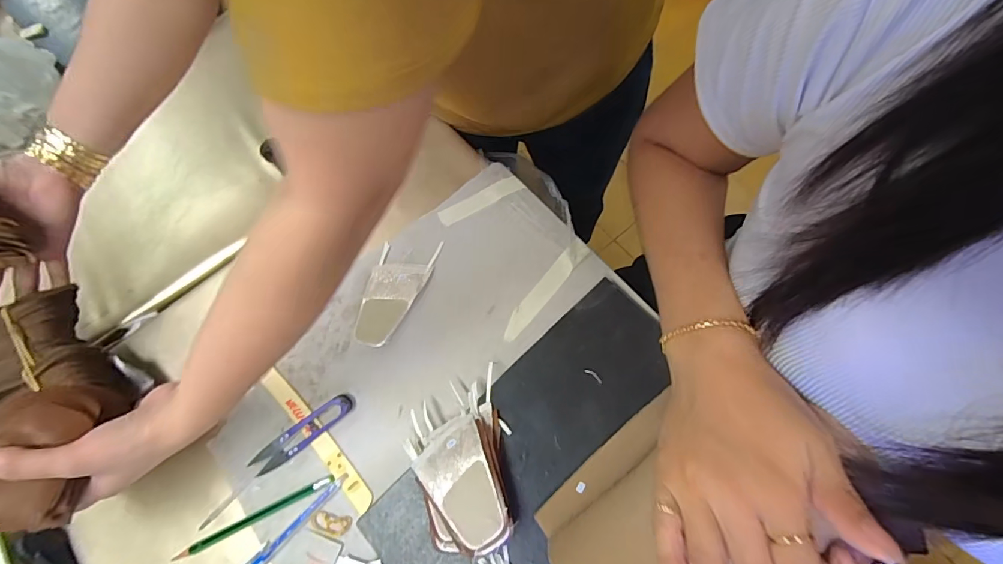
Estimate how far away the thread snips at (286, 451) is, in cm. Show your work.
Edges: (256, 475), (355, 401)
Physical size across the line of sight ≈ 11.3 cm
Size in the image = sqrt((355 - 256)^2 + (475 - 401)^2) = 124 px
Focal length ≈ 450 px
Depth = focal length * physical size / size in the image = 450 * 11.3 / 124 = 41.0 cm
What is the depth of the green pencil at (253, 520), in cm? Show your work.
Edges: (172, 560), (332, 477)
Physical size across the line of sight ≈ 15.8 cm
Size in the image = sqrt((332 - 172)^2 + (560 - 477)^2) = 180 px
Depth = focal length * physical size / size in the image = 450 * 15.8 / 180 = 39.5 cm
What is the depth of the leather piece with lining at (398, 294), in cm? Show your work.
Edges: (443, 242), (358, 341)
Physical size across the line of sight ≈ 13.2 cm
Size in the image = sqrt((443 - 358)^2 + (341 - 242)^2) = 130 px
Depth = focal length * physical size / size in the image = 450 * 13.2 / 130 = 45.7 cm
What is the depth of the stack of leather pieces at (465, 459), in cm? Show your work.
Edges: (451, 382), (473, 556)
Physical size across the line of sight ≈ 14.5 cm
Size in the image = sqrt((473 - 451)^2 + (556 - 382)^2) = 175 px
Depth = focal length * physical size / size in the image = 450 * 14.5 / 175 = 37.3 cm
